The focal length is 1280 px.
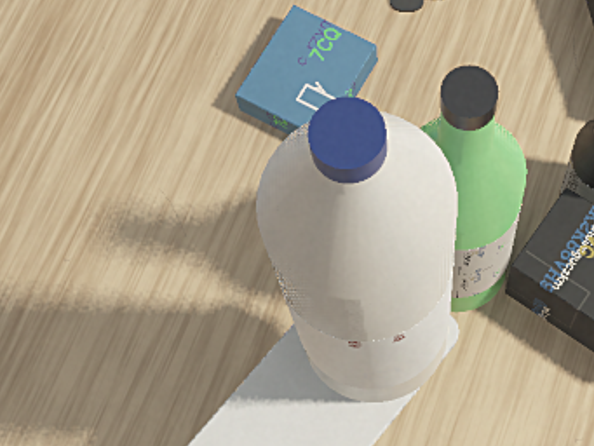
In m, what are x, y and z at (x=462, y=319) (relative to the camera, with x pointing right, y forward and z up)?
(0.119, 0.920, -0.070)

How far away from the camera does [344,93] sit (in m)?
0.952

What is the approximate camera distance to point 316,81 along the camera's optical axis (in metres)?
0.957

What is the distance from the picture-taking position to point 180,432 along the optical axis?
2.997 ft

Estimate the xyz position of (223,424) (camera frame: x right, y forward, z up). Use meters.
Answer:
(-0.042, 0.771, -0.118)

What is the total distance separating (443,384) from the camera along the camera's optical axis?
0.906m

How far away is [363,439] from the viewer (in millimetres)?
760

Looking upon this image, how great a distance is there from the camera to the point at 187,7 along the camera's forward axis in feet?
3.348

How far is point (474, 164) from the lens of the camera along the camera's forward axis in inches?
27.76

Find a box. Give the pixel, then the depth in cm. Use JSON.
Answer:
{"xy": [305, 70], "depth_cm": 96.1}

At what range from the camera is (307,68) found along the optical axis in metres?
0.961
